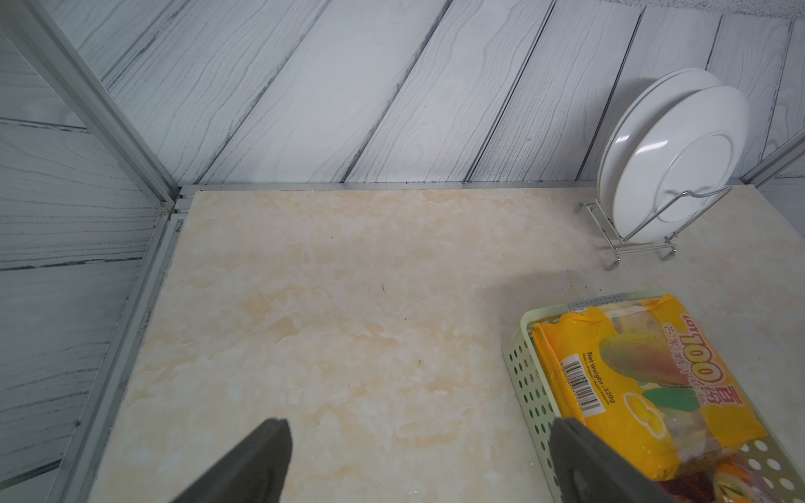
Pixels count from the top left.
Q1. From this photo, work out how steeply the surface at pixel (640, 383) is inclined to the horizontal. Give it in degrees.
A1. About 1°.

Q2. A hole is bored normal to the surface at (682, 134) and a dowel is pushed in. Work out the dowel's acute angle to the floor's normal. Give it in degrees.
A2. About 51°.

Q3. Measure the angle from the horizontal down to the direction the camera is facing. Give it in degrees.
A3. About 55°.

